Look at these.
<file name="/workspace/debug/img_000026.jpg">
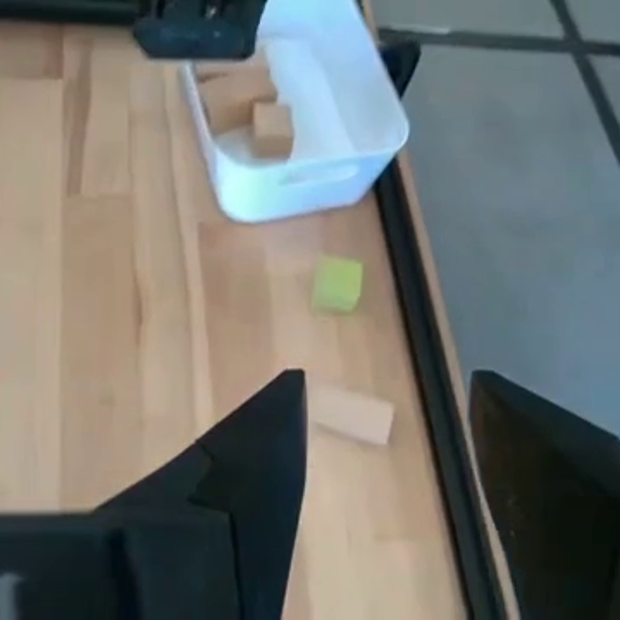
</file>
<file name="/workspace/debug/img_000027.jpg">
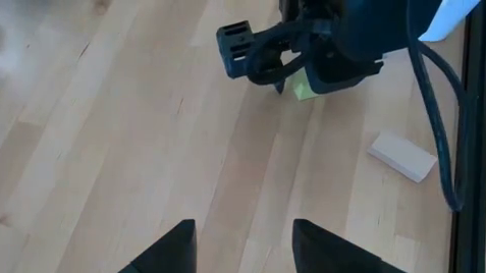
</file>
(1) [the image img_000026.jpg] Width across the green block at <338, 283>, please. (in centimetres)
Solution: 3.3cm
